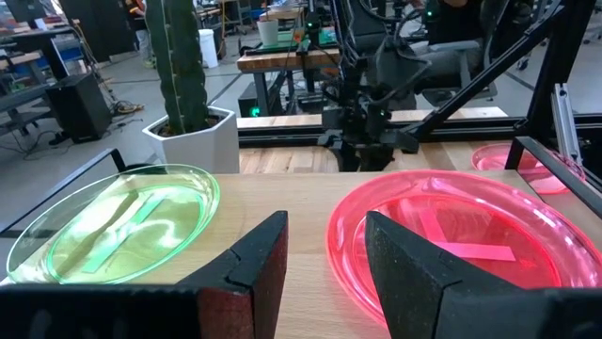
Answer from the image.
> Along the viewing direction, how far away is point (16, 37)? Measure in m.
3.251 meters
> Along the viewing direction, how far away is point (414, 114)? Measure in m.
0.742 meters
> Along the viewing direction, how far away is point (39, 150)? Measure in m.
3.168 meters
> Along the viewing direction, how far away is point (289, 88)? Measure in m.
2.650 meters
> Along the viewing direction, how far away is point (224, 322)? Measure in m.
0.041 meters
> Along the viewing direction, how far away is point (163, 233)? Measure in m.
0.258 meters
